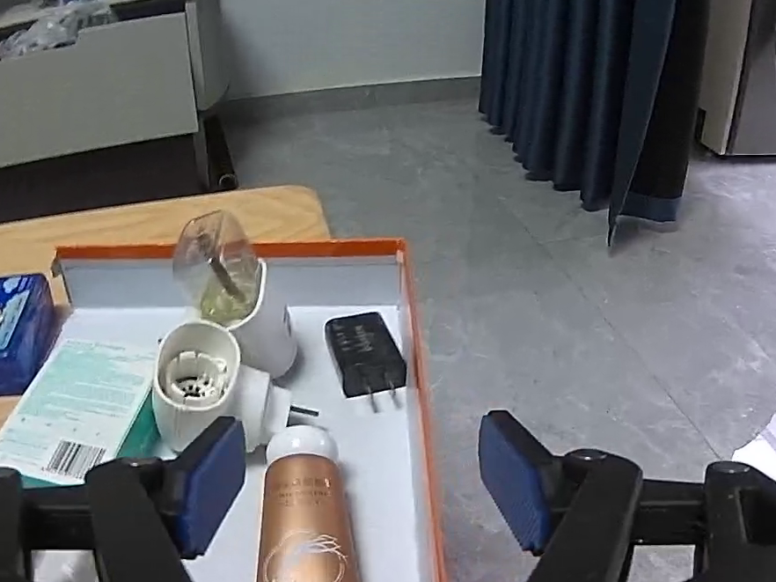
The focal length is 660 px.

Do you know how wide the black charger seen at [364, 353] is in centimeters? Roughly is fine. Somewhere near 4 cm.
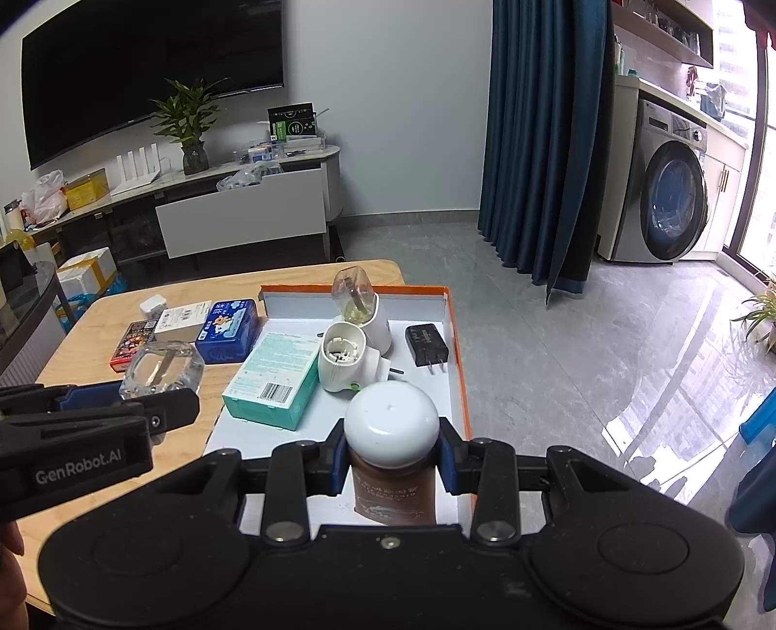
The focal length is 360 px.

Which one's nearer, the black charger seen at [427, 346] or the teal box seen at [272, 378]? The teal box is closest.
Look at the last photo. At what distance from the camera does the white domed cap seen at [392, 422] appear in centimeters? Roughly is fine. 10 cm.
